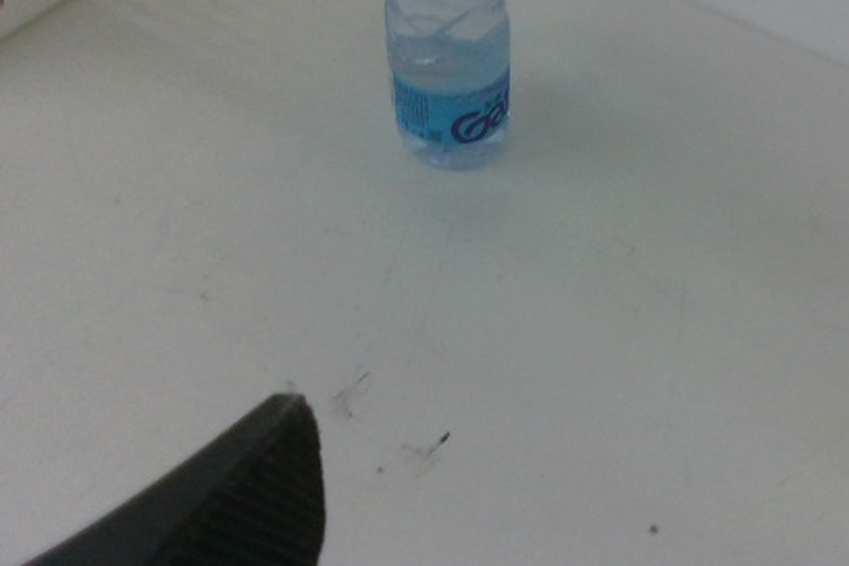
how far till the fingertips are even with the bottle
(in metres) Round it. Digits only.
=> 0.37
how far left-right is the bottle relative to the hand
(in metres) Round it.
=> left by 0.06
